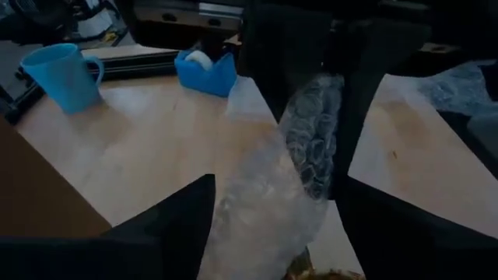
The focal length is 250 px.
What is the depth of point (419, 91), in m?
0.42
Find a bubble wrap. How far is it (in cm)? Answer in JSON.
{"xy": [272, 207], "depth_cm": 10.2}
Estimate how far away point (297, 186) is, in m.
0.10
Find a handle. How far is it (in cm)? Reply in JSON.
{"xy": [94, 59], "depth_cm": 45.0}
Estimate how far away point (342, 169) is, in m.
0.11
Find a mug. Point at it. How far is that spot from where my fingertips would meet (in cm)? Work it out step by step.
Where the fingertips would meet: pixel (274, 186), depth ≈ 11.0 cm
Mug: pixel (54, 64), depth ≈ 39.7 cm
Ahead = object depth - fingertip depth = 39.7 - 11.0 = 28.7 cm
Right of the fingertips ≈ -32.3 cm
Down from the fingertips ≈ -14.3 cm
Total distance = √(ahead² + right² + down²) = √(28.7² + (-32.3)² + (-14.3)²) = 45.5 cm
